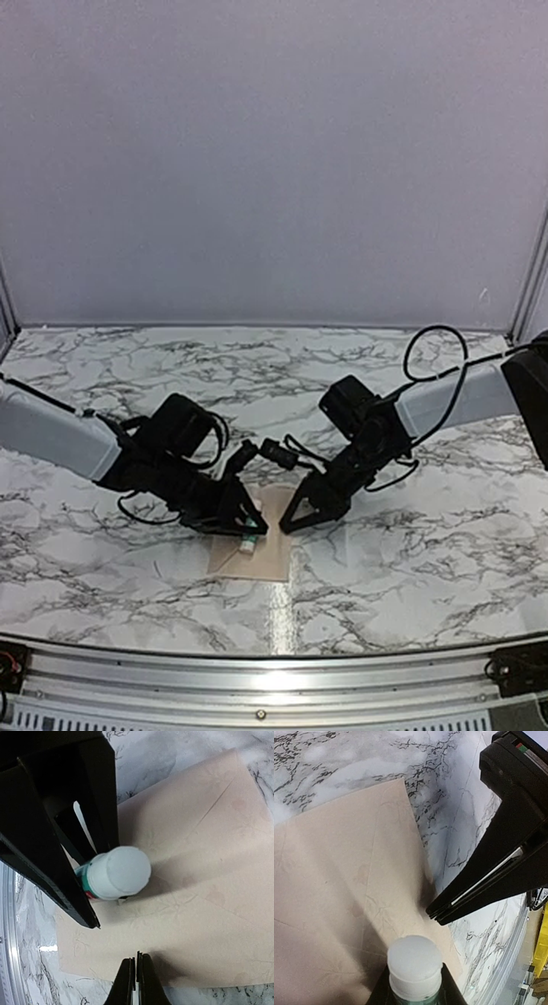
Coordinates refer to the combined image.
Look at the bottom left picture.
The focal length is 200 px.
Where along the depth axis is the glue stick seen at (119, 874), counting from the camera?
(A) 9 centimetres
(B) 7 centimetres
B

